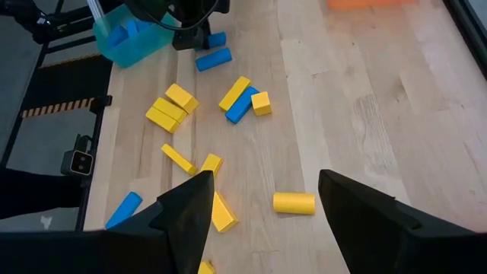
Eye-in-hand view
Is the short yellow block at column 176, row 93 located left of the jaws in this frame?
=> Yes
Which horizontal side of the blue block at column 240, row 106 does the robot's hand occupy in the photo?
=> Right
